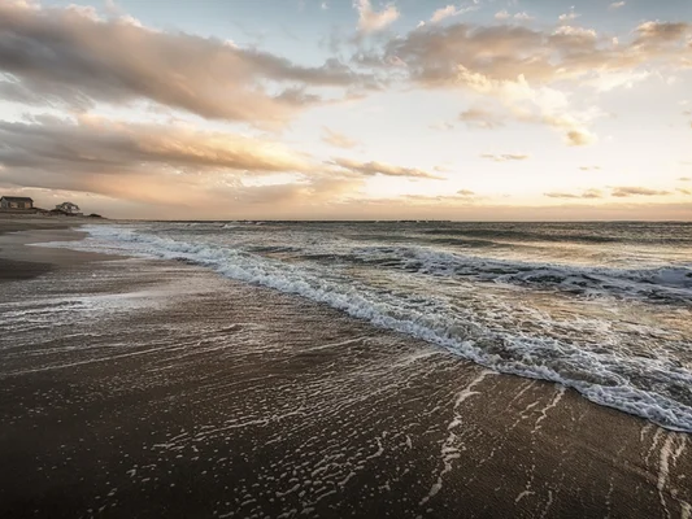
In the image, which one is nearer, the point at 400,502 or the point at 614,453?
the point at 400,502

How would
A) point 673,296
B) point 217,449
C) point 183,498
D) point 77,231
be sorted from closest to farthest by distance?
point 183,498, point 217,449, point 673,296, point 77,231

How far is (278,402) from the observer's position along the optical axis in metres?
3.98

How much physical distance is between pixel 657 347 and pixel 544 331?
61.7 inches

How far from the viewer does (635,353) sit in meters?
5.92

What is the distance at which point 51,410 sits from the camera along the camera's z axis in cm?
353

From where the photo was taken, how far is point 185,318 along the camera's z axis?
7.12 meters

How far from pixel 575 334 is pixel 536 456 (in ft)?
14.1

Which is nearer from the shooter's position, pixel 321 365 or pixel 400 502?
pixel 400 502

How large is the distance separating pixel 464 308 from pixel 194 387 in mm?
6038

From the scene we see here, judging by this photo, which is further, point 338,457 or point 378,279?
point 378,279

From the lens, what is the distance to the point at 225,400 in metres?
3.98

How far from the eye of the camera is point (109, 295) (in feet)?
28.5

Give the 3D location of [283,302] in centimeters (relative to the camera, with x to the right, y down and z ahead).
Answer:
(-147, 103, 911)

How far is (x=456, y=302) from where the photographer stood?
9.07 m

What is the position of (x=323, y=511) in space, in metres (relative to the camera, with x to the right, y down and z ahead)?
(-0.14, 1.60, 2.47)

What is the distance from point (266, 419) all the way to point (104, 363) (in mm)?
2514

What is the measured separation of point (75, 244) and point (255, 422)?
23.9 metres

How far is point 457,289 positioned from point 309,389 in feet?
24.8

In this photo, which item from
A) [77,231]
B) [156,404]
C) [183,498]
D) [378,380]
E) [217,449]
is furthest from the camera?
[77,231]

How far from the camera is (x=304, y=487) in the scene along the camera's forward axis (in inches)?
106

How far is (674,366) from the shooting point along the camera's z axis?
5421 millimetres

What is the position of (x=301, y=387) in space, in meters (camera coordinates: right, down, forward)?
(-0.50, 1.45, 4.40)
